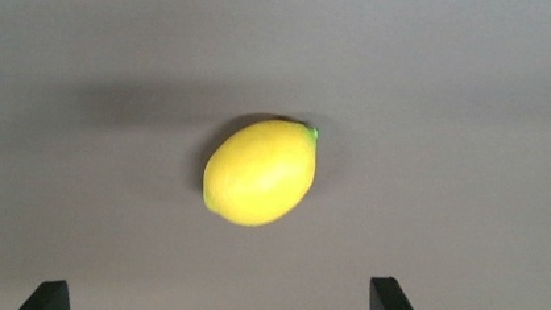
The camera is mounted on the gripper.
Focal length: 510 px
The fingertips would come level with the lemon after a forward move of 16.5 centimeters.
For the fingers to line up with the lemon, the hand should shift 1.5 centimeters right.
